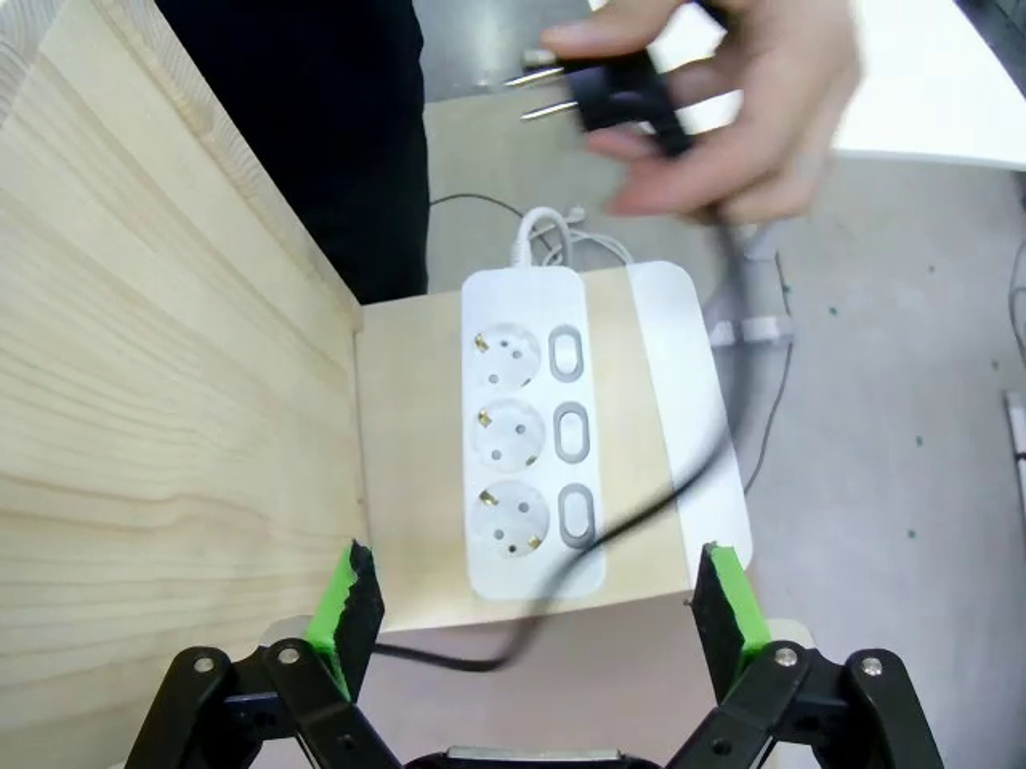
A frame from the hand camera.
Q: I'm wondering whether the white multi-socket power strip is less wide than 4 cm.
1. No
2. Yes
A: 1
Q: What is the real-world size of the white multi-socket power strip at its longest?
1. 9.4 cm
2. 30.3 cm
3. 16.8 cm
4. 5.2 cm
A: 3
